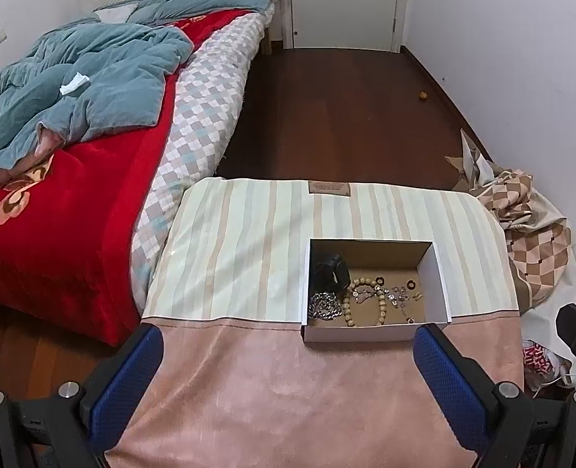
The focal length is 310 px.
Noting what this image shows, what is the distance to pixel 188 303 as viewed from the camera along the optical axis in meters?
0.42

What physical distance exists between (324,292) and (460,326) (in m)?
0.21

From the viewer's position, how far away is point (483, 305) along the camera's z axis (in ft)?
1.30

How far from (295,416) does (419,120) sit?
1.57m

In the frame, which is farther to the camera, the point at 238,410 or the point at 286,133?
the point at 286,133

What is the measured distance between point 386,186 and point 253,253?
276 mm

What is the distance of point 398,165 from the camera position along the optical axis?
1.25 metres

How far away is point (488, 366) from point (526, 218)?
1.973ft

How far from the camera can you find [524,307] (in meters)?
0.64

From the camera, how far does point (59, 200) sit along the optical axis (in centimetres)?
47.7

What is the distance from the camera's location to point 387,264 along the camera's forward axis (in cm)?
43.4

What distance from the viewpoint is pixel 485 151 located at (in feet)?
3.90

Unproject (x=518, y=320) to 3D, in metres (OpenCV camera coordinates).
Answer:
(0.375, 0.140, 0.376)

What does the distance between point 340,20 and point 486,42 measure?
1270 mm

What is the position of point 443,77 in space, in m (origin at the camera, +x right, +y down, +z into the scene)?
(0.942, -0.952, 1.488)

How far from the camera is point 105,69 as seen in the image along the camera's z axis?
0.65 metres

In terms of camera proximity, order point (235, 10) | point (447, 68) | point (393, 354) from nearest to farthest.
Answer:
point (393, 354)
point (235, 10)
point (447, 68)

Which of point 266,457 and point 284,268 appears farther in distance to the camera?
point 284,268

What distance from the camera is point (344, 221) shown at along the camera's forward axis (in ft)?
1.63

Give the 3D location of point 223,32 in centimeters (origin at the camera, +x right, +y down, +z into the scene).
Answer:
(-28.0, -87.4, 108.6)

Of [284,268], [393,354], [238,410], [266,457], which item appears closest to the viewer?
[266,457]

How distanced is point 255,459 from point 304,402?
0.10m

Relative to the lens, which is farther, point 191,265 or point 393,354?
point 191,265
